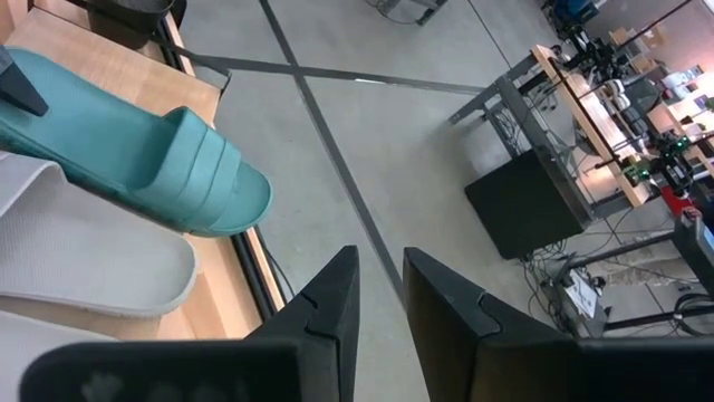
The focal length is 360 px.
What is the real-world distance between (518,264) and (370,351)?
4.906ft

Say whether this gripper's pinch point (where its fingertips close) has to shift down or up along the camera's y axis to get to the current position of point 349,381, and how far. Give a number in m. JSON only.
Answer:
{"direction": "down", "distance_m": 0.022}

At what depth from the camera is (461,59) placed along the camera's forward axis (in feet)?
12.223

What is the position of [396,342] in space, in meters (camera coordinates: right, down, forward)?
(0.192, 0.665, 1.677)

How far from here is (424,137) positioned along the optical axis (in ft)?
8.613

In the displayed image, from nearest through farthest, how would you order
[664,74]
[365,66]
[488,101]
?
[365,66], [488,101], [664,74]

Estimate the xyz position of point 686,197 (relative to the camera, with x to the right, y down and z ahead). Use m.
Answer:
(2.097, -0.006, 2.277)

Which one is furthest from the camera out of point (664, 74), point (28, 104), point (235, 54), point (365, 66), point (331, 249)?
point (664, 74)

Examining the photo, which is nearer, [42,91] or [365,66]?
[42,91]

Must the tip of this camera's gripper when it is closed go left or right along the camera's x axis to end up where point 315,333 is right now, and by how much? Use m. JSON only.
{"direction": "left", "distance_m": 0.017}

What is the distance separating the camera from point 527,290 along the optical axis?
250.0 cm

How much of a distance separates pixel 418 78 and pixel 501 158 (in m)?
1.006

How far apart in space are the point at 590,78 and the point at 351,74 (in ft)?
5.603

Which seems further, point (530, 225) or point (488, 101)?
point (488, 101)

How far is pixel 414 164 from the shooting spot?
2.397m

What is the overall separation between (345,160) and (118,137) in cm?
171.3

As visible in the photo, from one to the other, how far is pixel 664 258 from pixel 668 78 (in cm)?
294.9

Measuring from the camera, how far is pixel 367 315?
1.650m

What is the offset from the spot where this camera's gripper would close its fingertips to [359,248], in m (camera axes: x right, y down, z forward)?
(0.013, 0.230, 1.695)

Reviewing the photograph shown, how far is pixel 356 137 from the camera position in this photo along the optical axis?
218.5cm

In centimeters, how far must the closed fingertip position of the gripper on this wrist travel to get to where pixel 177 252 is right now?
27.0

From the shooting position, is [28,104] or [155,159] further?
[155,159]

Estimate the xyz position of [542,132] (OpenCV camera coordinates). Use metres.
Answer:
(1.276, -0.447, 2.461)

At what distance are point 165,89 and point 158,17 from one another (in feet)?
0.689

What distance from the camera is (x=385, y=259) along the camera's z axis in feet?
6.121

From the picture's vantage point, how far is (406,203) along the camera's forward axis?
2169 millimetres

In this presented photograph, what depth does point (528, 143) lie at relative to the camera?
278.4 cm
